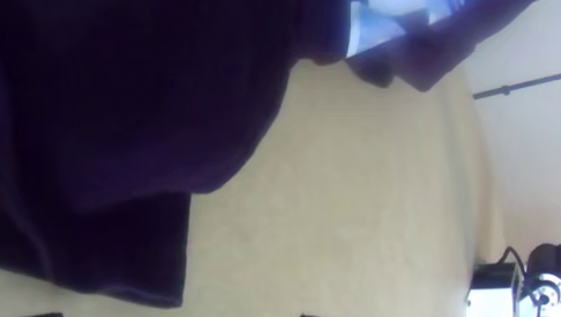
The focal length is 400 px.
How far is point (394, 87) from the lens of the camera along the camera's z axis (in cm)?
34.2

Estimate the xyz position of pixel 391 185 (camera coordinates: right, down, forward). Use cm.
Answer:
(8.5, 1.8, 29.5)

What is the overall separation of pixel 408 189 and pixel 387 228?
0.056m

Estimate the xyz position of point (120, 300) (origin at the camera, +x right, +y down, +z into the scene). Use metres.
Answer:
(-0.055, 0.049, 0.124)

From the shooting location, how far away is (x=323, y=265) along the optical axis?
212mm

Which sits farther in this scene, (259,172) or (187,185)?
(259,172)

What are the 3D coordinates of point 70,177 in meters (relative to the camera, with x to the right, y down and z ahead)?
(-0.064, 0.005, 0.111)

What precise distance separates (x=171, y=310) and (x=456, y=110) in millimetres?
485

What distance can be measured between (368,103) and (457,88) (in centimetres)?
33.3

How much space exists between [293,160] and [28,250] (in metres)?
0.140

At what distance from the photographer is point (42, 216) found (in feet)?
0.338

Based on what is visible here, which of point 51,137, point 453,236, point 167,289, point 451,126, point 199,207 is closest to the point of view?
point 51,137

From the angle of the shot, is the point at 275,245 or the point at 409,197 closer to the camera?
the point at 275,245

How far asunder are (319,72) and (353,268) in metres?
0.122

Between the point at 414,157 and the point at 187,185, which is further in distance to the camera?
the point at 414,157

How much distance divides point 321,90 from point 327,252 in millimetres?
98

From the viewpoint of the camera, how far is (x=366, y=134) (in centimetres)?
28.0

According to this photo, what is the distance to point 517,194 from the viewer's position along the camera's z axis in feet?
3.521

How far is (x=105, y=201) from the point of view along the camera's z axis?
0.389 ft

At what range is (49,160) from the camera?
107 millimetres

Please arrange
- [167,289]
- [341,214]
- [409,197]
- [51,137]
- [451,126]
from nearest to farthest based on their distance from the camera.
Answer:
[51,137]
[167,289]
[341,214]
[409,197]
[451,126]

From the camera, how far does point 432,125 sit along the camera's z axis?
403 mm

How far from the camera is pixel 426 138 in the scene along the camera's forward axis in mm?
378
